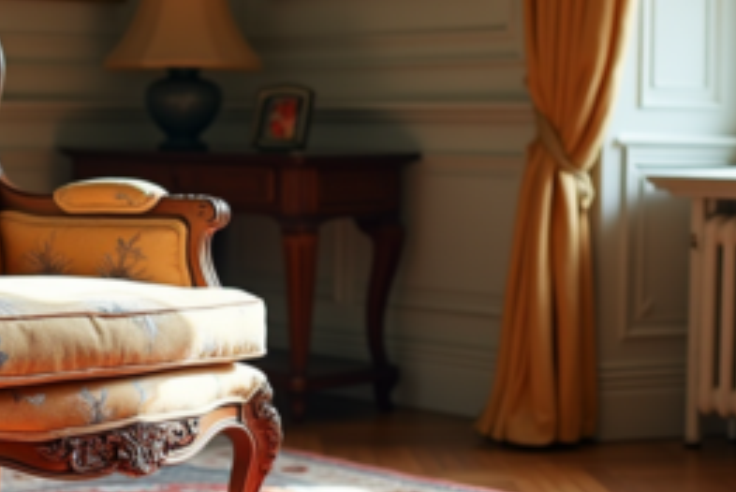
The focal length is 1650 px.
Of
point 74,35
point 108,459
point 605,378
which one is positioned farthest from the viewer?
point 74,35

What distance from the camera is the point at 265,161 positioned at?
14.8 ft

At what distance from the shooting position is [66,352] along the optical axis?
2647mm

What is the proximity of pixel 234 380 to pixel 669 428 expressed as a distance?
1.83 metres

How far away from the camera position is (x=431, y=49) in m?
4.78

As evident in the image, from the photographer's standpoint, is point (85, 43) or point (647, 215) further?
point (85, 43)

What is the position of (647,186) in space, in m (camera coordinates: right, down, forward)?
(0.73, -0.16, 4.42)

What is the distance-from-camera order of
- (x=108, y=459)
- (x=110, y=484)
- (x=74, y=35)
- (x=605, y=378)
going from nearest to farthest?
(x=108, y=459), (x=110, y=484), (x=605, y=378), (x=74, y=35)

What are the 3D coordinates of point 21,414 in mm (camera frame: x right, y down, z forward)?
(-554, 270, 2629)

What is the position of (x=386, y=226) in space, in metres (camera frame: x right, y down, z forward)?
(0.05, -0.06, 4.74)

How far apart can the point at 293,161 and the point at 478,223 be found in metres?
0.58

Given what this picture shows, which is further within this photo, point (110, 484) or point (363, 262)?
point (363, 262)

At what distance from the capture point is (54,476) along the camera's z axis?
2.70 m

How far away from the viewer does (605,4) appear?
4.19 metres

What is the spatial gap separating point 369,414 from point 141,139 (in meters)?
1.31

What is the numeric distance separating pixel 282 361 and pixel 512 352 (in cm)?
95

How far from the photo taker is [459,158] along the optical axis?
470 centimetres

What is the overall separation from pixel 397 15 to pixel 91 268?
6.34 ft

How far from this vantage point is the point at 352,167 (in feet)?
15.0

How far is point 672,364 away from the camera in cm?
449

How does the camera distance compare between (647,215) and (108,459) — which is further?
(647,215)

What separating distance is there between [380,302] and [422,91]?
62 centimetres

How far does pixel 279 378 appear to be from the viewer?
4.60 metres
